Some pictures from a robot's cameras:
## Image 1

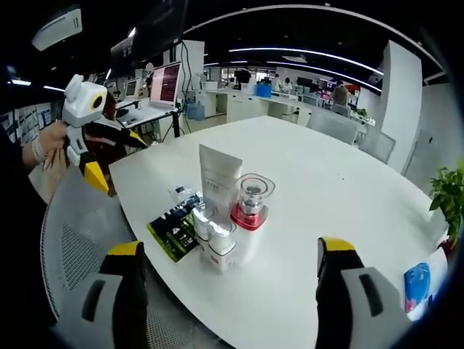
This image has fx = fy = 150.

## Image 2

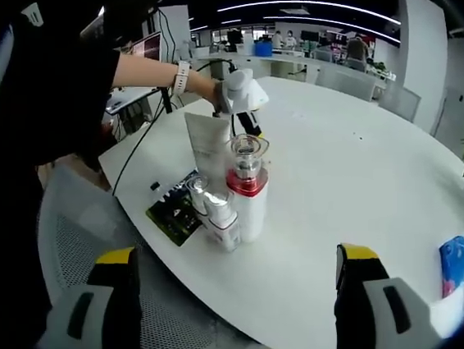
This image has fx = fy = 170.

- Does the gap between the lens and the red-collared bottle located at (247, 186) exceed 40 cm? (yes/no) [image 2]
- No
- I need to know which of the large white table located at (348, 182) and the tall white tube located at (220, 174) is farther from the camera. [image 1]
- The large white table is the more distant one.
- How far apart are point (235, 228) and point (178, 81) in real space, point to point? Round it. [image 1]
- Roughly 68 cm in a straight line.
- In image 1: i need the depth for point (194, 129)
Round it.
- 301 cm or so.
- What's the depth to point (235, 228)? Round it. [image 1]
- 16 cm.
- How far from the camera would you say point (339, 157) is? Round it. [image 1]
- It's 62 cm away.
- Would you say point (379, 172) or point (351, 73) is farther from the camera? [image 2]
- Point (351, 73) is farther.
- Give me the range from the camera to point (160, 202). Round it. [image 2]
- Maybe 32 cm.
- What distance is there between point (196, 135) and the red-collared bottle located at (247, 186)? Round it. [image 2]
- About 8 cm, straight-line.
